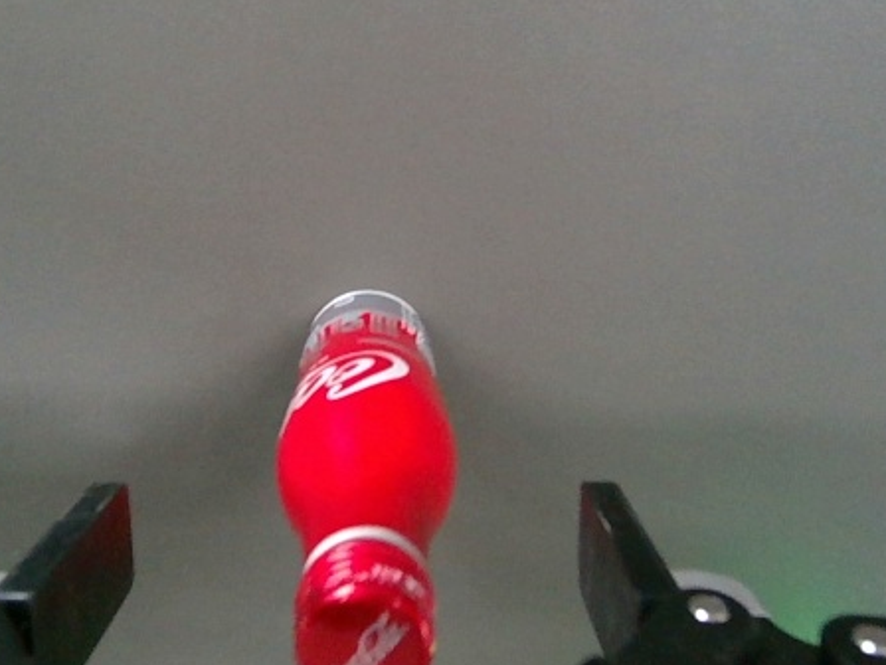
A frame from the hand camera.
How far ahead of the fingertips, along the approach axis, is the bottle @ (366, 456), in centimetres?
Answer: 3.1 cm.
